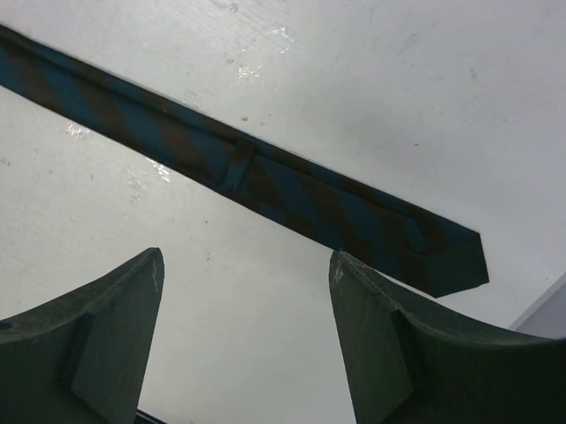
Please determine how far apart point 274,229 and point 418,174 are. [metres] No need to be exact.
0.13 metres.
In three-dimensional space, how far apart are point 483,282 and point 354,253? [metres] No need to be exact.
0.12 metres.
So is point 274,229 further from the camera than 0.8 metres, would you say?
No.
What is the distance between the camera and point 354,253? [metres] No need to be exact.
0.35 metres.
